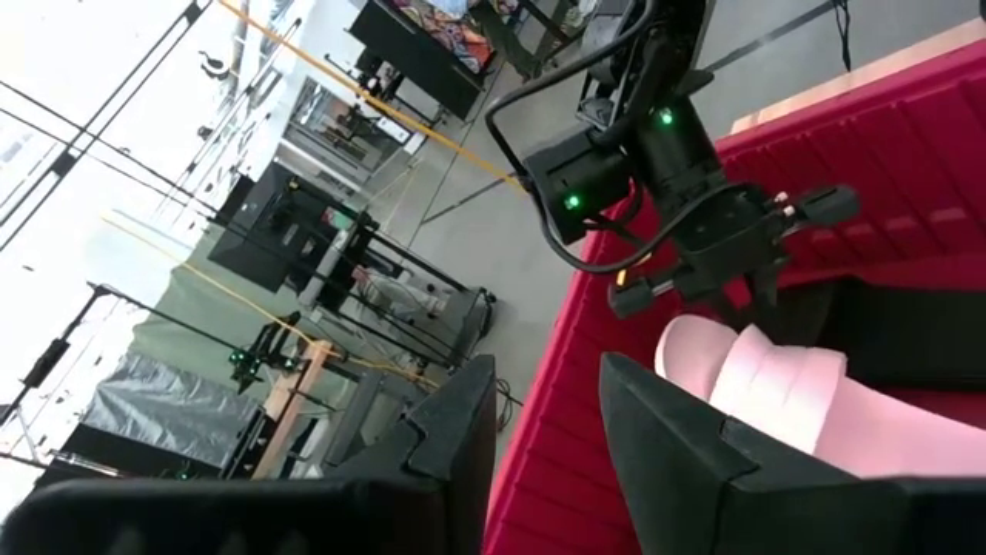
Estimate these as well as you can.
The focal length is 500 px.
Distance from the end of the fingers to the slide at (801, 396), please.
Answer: 354 mm.
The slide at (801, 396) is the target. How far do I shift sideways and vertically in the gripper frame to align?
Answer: Right 221 mm, then down 155 mm.
